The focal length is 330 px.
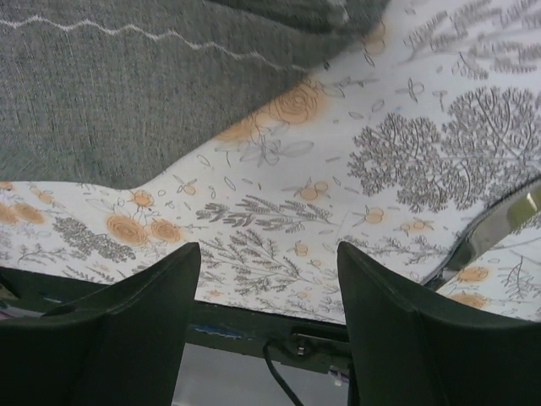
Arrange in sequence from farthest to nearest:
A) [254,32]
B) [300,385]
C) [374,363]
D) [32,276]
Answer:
[300,385]
[32,276]
[254,32]
[374,363]

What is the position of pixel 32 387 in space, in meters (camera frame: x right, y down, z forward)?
(-0.037, 0.028, 0.051)

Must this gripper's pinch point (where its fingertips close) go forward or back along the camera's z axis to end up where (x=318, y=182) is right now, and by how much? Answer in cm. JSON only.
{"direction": "forward", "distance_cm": 6.7}

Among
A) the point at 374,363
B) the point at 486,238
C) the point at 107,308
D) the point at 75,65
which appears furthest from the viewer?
the point at 486,238

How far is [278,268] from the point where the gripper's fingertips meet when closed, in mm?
150

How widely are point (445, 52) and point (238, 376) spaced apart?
0.53 metres

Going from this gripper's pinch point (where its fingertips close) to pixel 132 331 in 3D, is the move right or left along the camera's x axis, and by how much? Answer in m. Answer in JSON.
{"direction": "left", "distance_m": 0.031}

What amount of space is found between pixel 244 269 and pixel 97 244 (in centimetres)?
15.5

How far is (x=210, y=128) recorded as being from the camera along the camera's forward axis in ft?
0.67

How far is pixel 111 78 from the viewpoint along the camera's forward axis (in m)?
0.20

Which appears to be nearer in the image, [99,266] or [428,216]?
[428,216]

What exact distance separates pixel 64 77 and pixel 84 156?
6.3 cm

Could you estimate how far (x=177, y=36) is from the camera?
0.553ft

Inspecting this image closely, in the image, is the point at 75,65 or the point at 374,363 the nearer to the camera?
the point at 374,363

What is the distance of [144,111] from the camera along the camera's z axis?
206 mm

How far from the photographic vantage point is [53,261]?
38.3 centimetres

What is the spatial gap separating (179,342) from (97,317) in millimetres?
58

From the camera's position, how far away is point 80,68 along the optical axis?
0.637 ft

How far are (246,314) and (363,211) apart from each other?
20.8 cm

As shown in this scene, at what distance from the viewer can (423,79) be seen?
0.16 metres

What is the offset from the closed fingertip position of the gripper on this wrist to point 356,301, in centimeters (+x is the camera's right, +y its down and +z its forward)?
(3.1, 1.4, -3.4)

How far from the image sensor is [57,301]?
0.47 m

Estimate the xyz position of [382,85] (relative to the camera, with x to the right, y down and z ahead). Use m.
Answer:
(0.056, -0.060, 0.164)

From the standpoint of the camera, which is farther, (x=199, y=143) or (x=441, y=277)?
(x=441, y=277)

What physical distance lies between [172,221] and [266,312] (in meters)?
0.15

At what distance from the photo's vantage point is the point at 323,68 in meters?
0.16

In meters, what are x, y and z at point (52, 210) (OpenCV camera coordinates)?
(-0.204, 0.003, 0.307)
